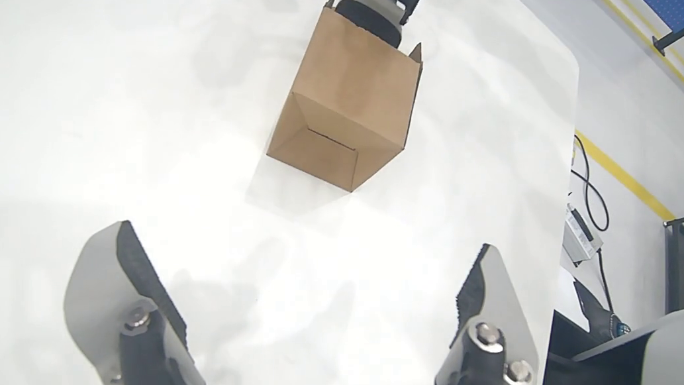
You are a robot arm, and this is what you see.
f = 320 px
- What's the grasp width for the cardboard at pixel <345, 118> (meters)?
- 0.082 meters, roughly.
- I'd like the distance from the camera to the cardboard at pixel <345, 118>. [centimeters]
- About 20.1 centimeters.
